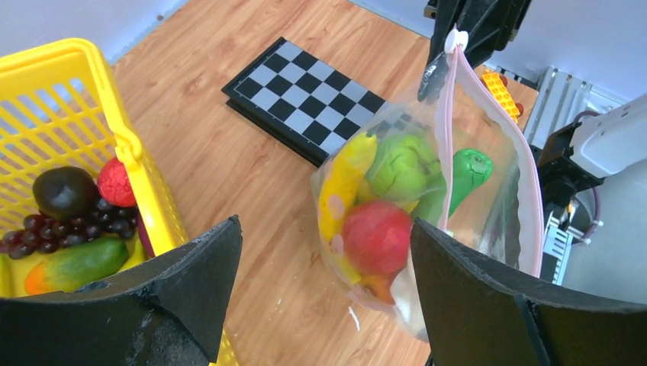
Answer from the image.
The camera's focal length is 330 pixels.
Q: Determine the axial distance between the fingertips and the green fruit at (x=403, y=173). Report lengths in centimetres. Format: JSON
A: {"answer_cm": 10.2}
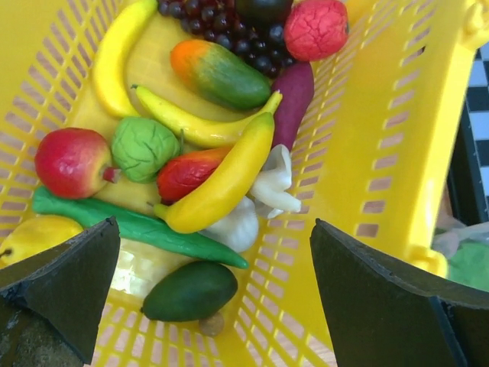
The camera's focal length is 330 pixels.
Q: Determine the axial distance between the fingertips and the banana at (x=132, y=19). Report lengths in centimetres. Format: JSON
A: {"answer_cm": 30.6}
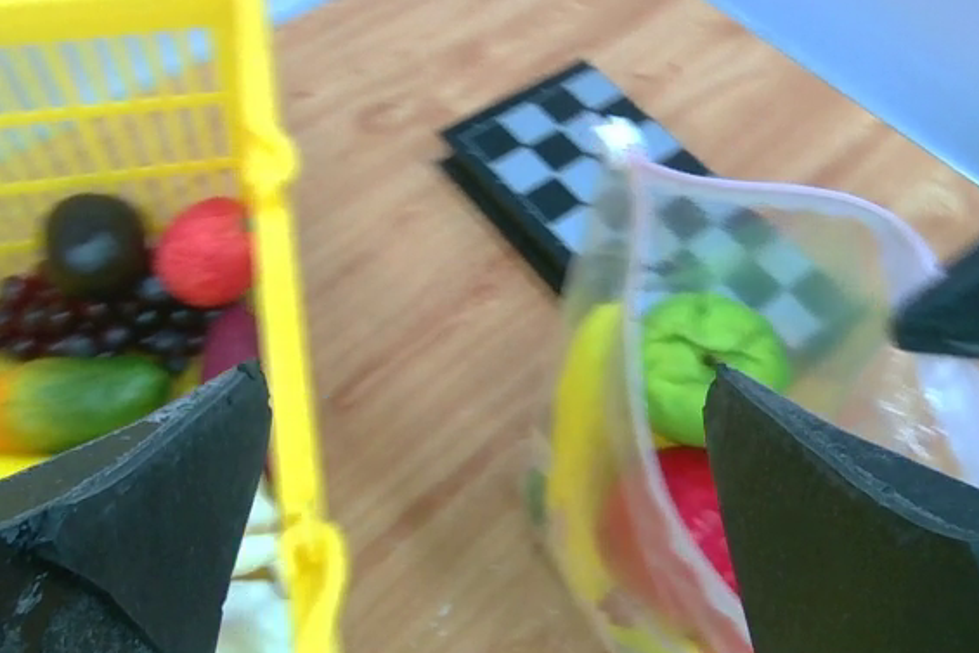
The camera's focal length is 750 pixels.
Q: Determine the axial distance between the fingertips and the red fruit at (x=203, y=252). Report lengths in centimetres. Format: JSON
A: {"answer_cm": 22.1}
